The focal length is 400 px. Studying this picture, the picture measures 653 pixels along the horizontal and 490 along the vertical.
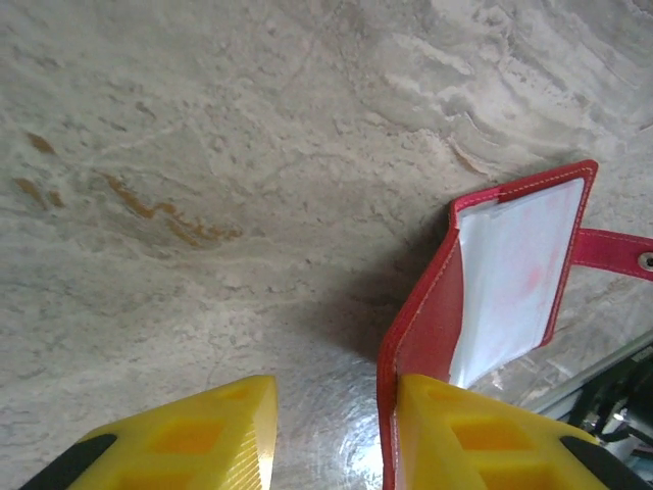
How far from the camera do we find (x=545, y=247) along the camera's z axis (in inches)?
7.11

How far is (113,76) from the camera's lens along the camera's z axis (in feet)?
0.246

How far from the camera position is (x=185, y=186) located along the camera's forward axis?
0.298ft

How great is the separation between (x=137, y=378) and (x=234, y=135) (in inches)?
2.69

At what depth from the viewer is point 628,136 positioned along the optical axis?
19.5cm

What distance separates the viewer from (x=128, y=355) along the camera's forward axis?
10.1 centimetres

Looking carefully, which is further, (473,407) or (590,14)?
(590,14)

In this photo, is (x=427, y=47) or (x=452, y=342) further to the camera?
(x=452, y=342)

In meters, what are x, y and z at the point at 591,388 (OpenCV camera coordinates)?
(0.228, 0.125, 0.348)

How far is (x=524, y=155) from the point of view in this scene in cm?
15.6

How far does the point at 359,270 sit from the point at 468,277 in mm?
51

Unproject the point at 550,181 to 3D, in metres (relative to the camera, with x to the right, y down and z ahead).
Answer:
(0.090, -0.027, 0.164)

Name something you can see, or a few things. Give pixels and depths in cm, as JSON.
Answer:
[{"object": "card holder", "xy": [510, 276], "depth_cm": 17.5}]

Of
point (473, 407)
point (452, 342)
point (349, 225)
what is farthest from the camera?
point (452, 342)

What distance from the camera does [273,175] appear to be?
0.102 meters

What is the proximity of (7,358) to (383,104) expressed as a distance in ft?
0.356

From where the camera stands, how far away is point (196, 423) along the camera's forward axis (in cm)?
7.0
